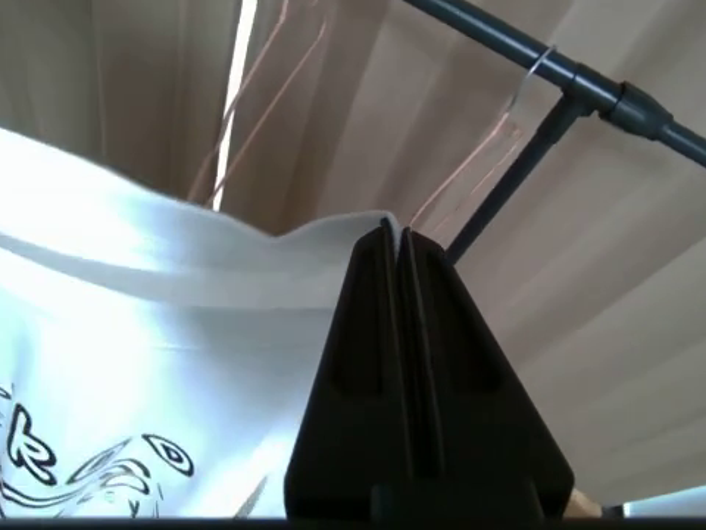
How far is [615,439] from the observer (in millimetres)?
1237

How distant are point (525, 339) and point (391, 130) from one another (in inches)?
22.33

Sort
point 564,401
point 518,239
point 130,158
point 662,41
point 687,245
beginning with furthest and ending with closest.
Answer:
point 564,401, point 130,158, point 518,239, point 687,245, point 662,41

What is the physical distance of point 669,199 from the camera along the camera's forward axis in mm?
713

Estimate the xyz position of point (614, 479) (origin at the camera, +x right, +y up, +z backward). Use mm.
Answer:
(769, -630, -1385)

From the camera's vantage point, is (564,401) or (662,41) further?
(564,401)

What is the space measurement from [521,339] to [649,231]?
0.386 meters

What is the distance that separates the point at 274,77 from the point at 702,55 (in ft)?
1.956

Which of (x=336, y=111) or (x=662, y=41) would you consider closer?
(x=662, y=41)

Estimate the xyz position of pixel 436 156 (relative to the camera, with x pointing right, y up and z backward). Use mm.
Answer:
(139, 180, -795)

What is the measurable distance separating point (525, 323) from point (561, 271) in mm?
182

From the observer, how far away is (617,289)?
34.14 inches

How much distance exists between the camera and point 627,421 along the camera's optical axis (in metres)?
1.160

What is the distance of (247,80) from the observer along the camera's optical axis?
0.795m

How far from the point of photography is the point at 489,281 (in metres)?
0.977

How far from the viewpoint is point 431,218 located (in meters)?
0.869

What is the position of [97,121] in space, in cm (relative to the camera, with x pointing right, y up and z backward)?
(-51.2, 28.8, -96.8)

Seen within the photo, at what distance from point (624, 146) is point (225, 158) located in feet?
2.251

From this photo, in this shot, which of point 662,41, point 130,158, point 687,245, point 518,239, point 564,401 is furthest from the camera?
point 564,401

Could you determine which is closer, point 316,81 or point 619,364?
point 316,81

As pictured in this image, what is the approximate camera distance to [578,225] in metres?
0.794

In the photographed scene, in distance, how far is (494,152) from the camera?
73.2 centimetres

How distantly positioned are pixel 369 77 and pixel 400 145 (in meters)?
0.151
